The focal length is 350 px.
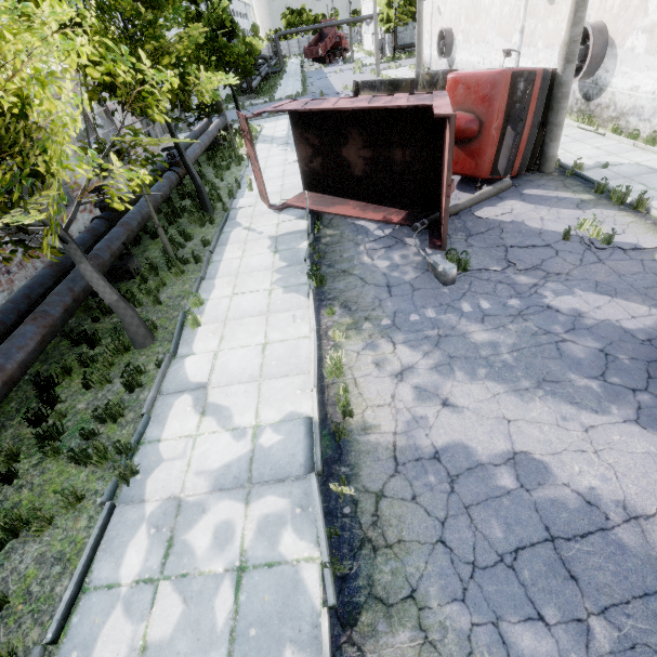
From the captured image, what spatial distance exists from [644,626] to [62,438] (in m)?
8.32

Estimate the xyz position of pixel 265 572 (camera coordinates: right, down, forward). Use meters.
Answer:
(-0.75, 2.91, 4.20)

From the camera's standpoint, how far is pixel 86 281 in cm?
824

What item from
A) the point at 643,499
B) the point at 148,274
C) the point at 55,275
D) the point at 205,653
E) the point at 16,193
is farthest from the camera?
the point at 148,274

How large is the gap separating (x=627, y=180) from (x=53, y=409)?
16.0 meters

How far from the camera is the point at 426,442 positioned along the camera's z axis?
16.7ft

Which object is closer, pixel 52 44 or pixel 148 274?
pixel 52 44

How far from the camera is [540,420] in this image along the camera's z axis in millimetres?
5074

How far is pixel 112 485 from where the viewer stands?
521 cm

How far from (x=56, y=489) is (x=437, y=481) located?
5.76 metres

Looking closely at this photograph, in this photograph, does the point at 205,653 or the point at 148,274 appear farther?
the point at 148,274

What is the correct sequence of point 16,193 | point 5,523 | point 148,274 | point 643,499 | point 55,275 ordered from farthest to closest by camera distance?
point 148,274, point 55,275, point 5,523, point 643,499, point 16,193

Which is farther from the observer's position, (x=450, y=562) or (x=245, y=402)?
(x=245, y=402)

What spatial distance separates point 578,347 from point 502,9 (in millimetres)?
24326

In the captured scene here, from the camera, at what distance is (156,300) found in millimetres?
8953

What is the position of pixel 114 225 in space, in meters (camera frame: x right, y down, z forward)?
(-6.87, -3.31, 11.17)

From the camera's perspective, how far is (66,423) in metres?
6.46

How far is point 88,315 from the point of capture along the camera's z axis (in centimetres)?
919

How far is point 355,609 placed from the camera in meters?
3.80

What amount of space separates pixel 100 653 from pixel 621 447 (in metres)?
6.76

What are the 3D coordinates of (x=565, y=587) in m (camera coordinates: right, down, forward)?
(2.50, 2.72, 3.66)

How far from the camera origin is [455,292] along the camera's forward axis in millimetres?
7582

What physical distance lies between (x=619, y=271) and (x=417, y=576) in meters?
7.39
